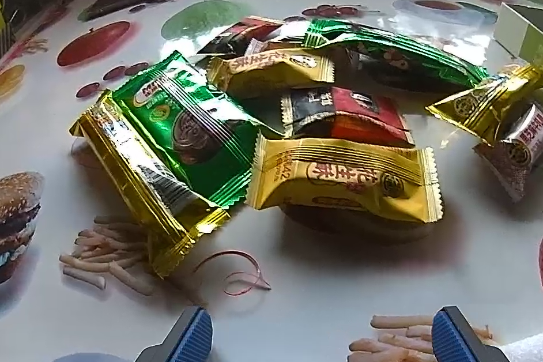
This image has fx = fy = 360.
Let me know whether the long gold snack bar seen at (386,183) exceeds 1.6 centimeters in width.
yes
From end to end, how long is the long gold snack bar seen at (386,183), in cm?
7.9 centimeters
